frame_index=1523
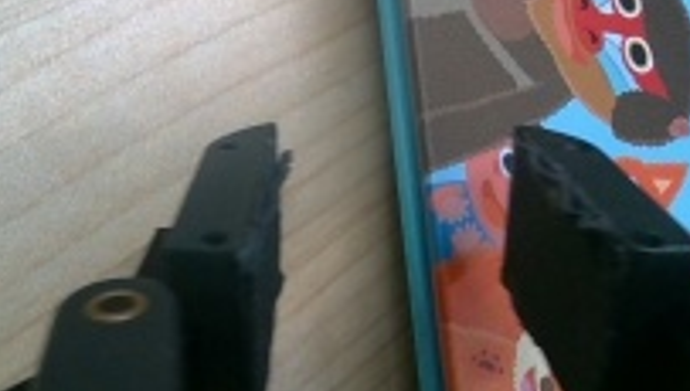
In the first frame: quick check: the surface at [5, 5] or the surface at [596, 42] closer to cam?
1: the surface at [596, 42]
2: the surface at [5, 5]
2
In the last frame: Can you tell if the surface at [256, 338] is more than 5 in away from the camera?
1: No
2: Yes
1
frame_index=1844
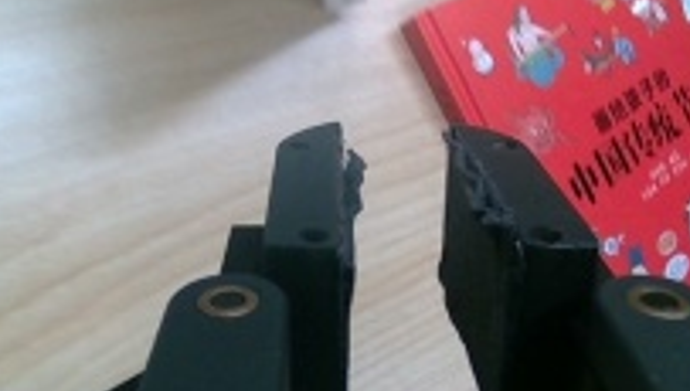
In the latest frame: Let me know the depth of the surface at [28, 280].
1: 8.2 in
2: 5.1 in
1
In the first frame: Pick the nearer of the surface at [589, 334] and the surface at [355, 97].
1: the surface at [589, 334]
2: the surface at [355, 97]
1
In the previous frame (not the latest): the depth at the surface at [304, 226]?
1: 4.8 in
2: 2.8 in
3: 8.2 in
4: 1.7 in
1
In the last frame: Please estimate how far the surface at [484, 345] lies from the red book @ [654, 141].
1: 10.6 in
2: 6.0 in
1
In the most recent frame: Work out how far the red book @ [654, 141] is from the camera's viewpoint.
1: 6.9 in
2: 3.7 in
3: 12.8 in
3
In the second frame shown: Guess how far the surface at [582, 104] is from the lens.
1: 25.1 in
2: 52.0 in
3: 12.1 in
3
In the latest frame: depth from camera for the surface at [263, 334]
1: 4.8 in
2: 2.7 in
2
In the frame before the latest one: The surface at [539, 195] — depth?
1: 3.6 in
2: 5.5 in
1
